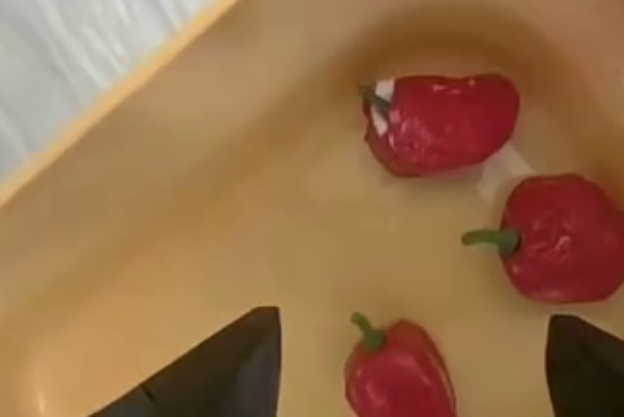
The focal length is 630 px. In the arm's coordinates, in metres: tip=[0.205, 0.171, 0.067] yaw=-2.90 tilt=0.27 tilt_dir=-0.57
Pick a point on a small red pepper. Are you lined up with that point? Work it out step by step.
Small red pepper: pixel (566, 239)
Spot straight below the gripper: (445, 251)
Offset right in the picture ≈ 0.032 m
Offset up in the picture ≈ 0.007 m
Picture right, in the arm's axes = (cos(yaw), sin(yaw)) = (cos(-2.90), sin(-2.90)) = (-0.971, -0.239)
Picture up, in the arm's axes = (-sin(yaw), cos(yaw)) = (0.239, -0.971)
Move = offset right * picture right + offset up * picture up = 0.032 * (-0.971, -0.239) + 0.007 * (0.239, -0.971) = (-0.029, -0.014) m
Target = tip + move = (0.205, 0.171) + (-0.029, -0.014) = (0.176, 0.157) m
Length of the move = sqrt((-0.029)^2 + (-0.014)^2) = 0.032 m
Lined up (within 0.02 m)? 0.032 >= 0.02, so no
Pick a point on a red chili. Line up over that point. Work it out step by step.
Red chili: pixel (442, 123)
Spot straight below the gripper: (445, 251)
Offset right in the picture ≈ 0.000 m
Offset up in the picture ≈ 0.036 m
Picture right, in the arm's axes = (cos(yaw), sin(yaw)) = (cos(-2.90), sin(-2.90)) = (-0.971, -0.239)
Picture up, in the arm's axes = (-sin(yaw), cos(yaw)) = (0.239, -0.971)
Move = offset right * picture right + offset up * picture up = 0.000 * (-0.971, -0.239) + 0.036 * (0.239, -0.971) = (0.009, -0.035) m
Target = tip + move = (0.205, 0.171) + (0.009, -0.035) = (0.214, 0.136) m
Length of the move = sqrt(0.009^2 + (-0.035)^2) = 0.036 m
Lined up before the move (within 0.02 m)? 0.036 >= 0.02, so no
